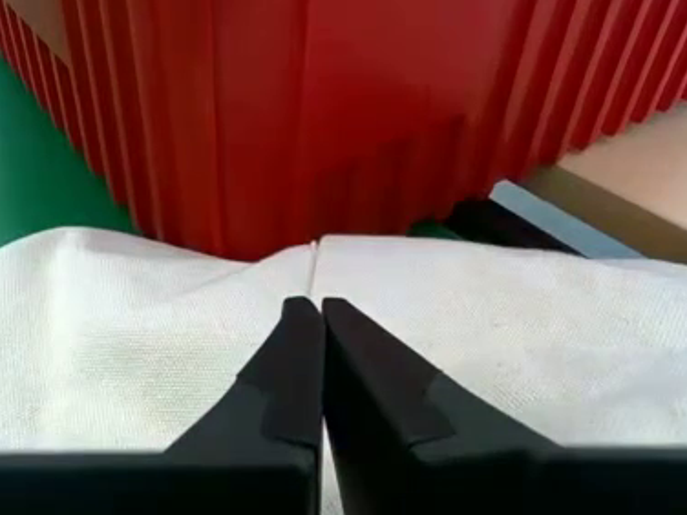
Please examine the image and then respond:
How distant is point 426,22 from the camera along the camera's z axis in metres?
0.231

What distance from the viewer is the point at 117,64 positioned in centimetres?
22.7

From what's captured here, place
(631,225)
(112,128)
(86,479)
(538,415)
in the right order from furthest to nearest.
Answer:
(631,225), (112,128), (538,415), (86,479)

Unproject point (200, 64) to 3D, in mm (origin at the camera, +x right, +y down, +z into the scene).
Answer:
(-47, -63, 188)

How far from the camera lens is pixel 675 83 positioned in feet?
1.445

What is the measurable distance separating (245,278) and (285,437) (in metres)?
0.164

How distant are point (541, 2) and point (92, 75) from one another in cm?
20.2

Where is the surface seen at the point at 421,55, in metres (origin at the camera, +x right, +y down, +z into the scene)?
(0.030, -0.081, 0.241)

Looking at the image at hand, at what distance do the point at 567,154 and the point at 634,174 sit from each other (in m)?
0.040

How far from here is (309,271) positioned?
227mm

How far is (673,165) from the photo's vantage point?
0.401m

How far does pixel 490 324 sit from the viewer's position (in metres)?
0.218

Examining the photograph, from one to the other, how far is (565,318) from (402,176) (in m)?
0.100

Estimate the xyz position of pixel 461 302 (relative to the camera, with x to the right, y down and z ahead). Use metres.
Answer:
(0.042, 0.016, 0.223)

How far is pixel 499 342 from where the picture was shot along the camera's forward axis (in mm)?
213

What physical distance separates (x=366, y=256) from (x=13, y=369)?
5.24 inches

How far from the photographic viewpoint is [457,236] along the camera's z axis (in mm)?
328

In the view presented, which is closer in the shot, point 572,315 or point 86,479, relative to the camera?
point 86,479

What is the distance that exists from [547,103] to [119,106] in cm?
21.8

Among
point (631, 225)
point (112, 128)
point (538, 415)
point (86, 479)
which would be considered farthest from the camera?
point (631, 225)

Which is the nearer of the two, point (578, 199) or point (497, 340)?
point (497, 340)

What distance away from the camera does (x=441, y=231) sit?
1.076 feet

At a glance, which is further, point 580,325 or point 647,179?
point 647,179
